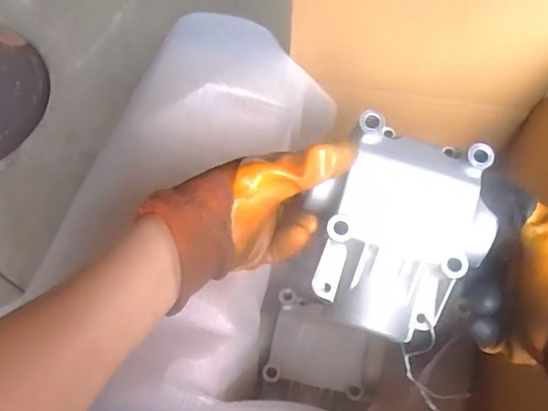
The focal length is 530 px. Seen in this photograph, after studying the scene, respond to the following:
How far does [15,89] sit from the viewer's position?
1145 mm

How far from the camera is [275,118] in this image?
541 mm

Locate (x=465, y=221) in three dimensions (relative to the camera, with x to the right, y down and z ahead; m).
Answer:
(0.132, 0.011, 0.368)

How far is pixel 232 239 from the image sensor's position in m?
0.340

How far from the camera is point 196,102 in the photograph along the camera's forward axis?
0.495 meters

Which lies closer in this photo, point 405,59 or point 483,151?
point 483,151

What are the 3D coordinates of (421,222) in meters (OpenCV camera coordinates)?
(0.101, 0.012, 0.368)

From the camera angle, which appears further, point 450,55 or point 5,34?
point 5,34

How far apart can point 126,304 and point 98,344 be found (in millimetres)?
26

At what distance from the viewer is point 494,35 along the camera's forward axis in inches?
19.68

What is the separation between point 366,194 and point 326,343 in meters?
0.218

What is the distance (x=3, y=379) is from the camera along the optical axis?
255 mm

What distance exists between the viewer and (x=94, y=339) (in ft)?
0.946

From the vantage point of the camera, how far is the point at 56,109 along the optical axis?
3.804 feet

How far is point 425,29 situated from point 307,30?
115 mm

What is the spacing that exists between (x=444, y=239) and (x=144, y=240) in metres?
0.199

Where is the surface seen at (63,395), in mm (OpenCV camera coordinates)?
(-108, 98, 274)

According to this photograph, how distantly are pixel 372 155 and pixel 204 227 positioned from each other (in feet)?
0.433

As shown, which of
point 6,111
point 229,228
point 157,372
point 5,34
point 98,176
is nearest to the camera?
point 229,228

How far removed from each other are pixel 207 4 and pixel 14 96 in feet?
1.775

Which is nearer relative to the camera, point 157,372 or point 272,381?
point 157,372

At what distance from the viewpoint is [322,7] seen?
513mm

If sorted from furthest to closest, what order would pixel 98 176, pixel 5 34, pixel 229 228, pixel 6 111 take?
pixel 5 34, pixel 6 111, pixel 98 176, pixel 229 228
